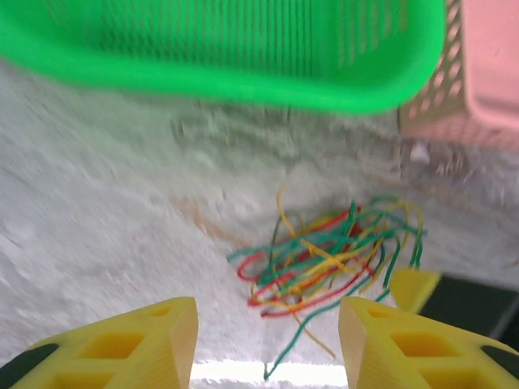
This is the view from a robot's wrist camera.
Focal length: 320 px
Operator: What is the full left/right, up/down, forward/back move of the jaws toward the green basket at (346,56)?
[1] right 6 centimeters, then down 6 centimeters, then forward 21 centimeters [2] left 6 centimeters, then up 6 centimeters, then forward 21 centimeters [3] right 6 centimeters, then up 6 centimeters, then forward 21 centimeters [4] left 6 centimeters, then down 6 centimeters, then forward 21 centimeters
Robot: [3]
Operator: What is the full left/right, up/down, forward/back move of the jaws toward the salmon-pink basket at (467,104)?
[1] left 14 centimeters, then down 3 centimeters, then forward 15 centimeters [2] left 14 centimeters, then up 3 centimeters, then forward 15 centimeters [3] right 14 centimeters, then down 3 centimeters, then forward 15 centimeters [4] right 14 centimeters, then up 3 centimeters, then forward 15 centimeters
Robot: [4]
